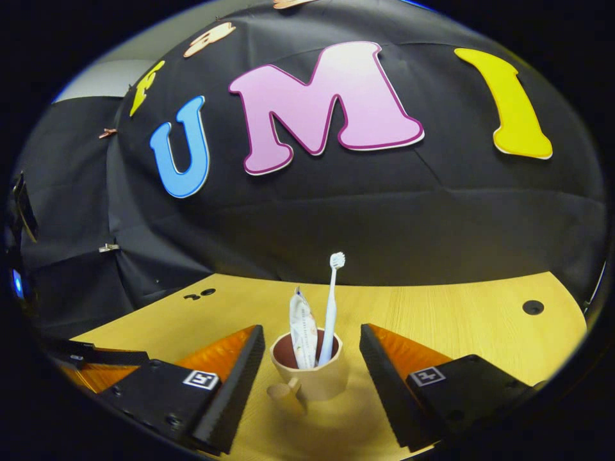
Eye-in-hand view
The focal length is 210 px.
[request] What's the z-distance of the spot at (191, 198) from the camera, in centimeters? No need to be exact. Just the number.
[reply] 53
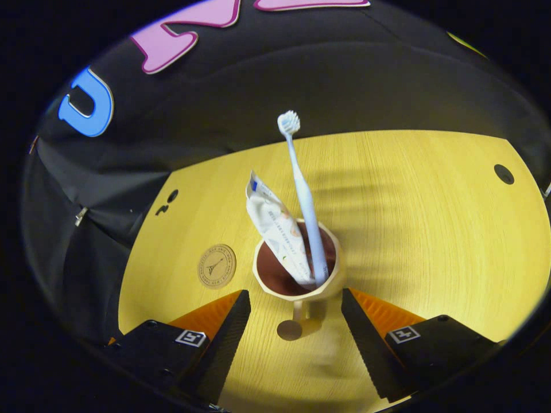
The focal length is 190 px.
[request] What's the z-distance of the spot at (425, 248) from the camera, in centimeters? No need to be exact. Just the number.
[reply] 17
